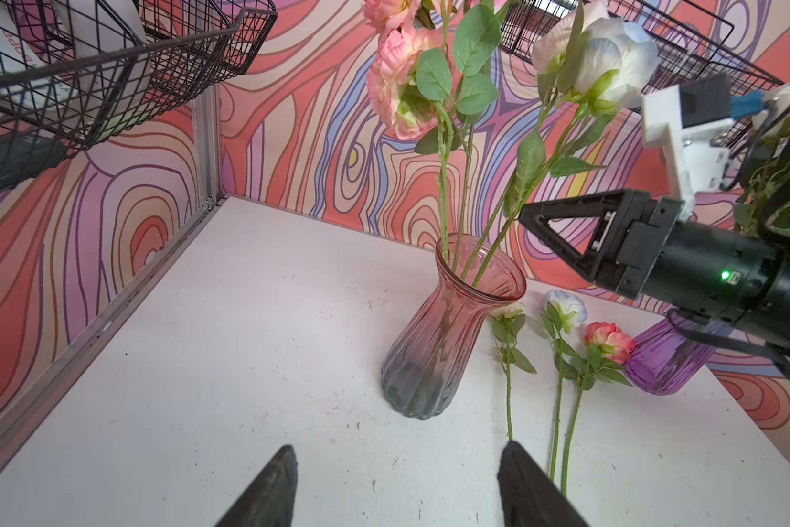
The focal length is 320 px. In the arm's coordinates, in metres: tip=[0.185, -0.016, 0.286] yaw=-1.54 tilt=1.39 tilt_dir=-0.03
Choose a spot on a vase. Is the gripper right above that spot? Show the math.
Vase: at (426, 359)
Going straight down, the gripper lands: below the picture
Error right in the picture ≈ 0.098 m
Error up in the picture ≈ 0.194 m
Picture right, in the arm's axes = (cos(yaw), sin(yaw)) = (cos(-1.54), sin(-1.54)) = (0.031, -1.000)
Picture up, in the arm's axes = (-sin(yaw), cos(yaw)) = (1.000, 0.031)
Move = error right × picture right + error up × picture up = 0.098 × (0.031, -1.000) + 0.194 × (1.000, 0.031) = (0.197, -0.092) m
Goal = tip + move = (0.185, -0.016) + (0.197, -0.092) = (0.382, -0.108) m
Length of the move = √(0.197² + (-0.092)²) = 0.217 m
Lined up (within 0.02 m)? 0.217 ≥ 0.02, so no
